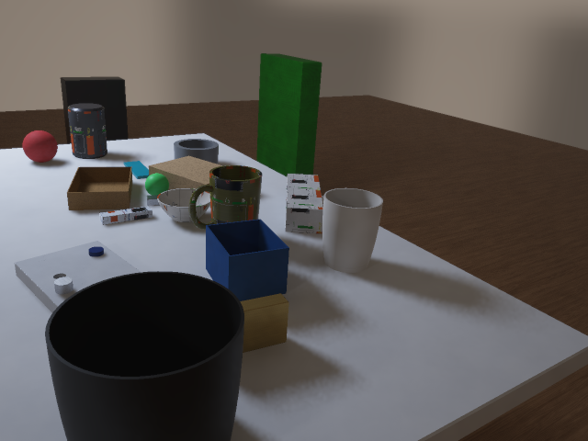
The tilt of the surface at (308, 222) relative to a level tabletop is 90 degrees.
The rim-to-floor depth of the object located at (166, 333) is 11.6 centimeters.
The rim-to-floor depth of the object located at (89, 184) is 3.0 centimeters.
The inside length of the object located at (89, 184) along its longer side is 14.1 centimeters.
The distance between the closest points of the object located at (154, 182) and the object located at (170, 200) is 5.2 centimeters.
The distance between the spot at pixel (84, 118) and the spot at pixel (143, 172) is 18.8 centimeters.
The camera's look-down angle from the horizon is 22 degrees.
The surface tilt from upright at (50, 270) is 89 degrees.
